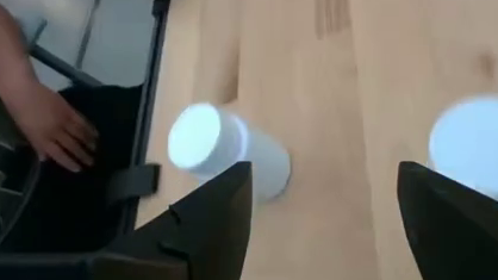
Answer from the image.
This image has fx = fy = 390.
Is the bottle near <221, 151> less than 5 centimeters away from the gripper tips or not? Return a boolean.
false
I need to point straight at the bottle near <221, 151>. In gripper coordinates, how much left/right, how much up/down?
4.5 centimeters to the left / 3.6 centimeters down
